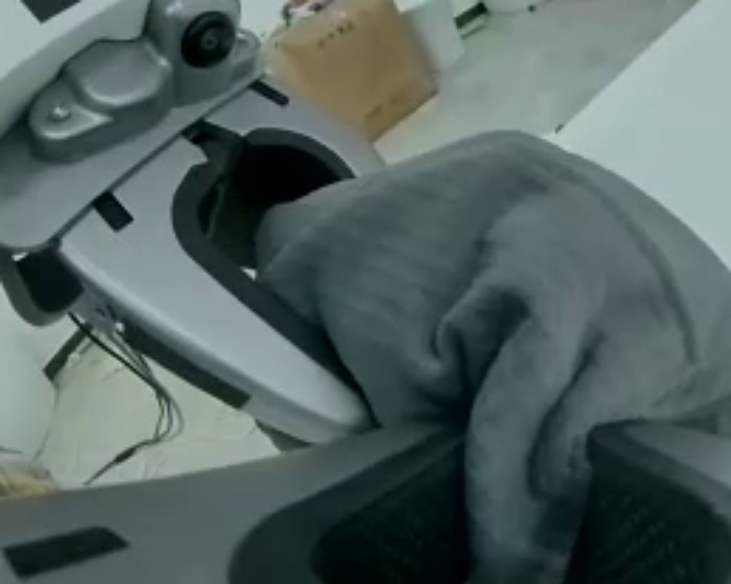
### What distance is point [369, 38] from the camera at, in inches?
68.5 in

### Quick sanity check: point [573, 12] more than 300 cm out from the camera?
nope

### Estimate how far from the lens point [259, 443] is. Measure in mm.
1352 mm

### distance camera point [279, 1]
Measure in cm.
215.4 cm

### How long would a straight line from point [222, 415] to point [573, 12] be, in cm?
250.5 cm

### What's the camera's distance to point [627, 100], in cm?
31.0 cm

